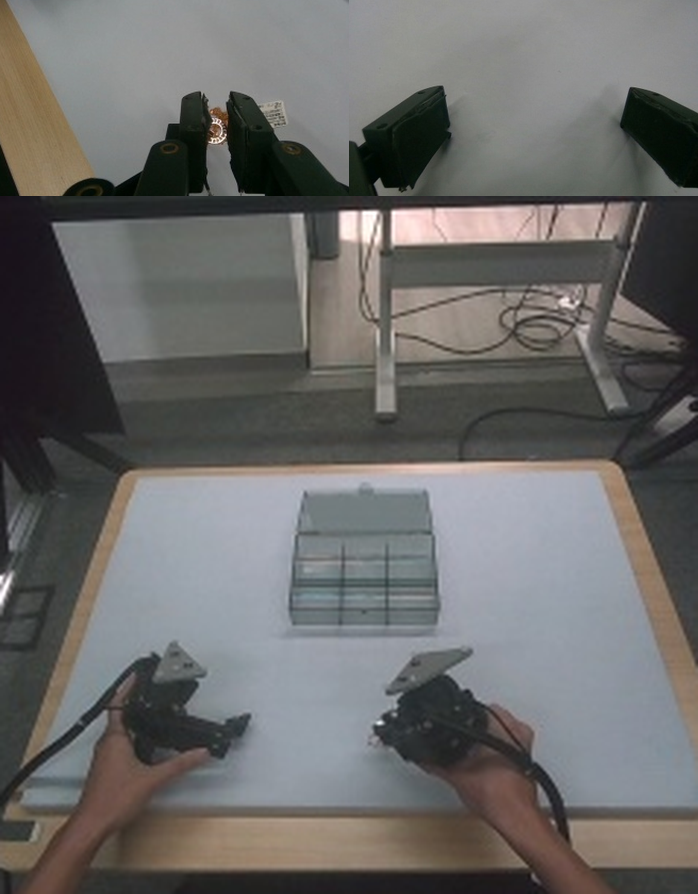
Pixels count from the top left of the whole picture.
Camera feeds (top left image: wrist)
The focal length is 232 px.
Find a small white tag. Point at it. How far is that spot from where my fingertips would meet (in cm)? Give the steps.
Where the fingertips would meet: pixel (214, 112), depth ≈ 11.2 cm
Small white tag: pixel (275, 113), depth ≈ 13.9 cm
Ahead = object depth − fingertip depth = 13.9 − 11.2 = 2.7 cm
Right of the fingertips ≈ 3.8 cm
Down from the fingertips ≈ 0.2 cm
Total distance = √(ahead² + right² + down²) = √(2.7² + 3.8² + 0.2²) = 4.7 cm
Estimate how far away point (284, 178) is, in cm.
6.1
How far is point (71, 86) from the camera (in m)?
0.16
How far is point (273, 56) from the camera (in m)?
0.15
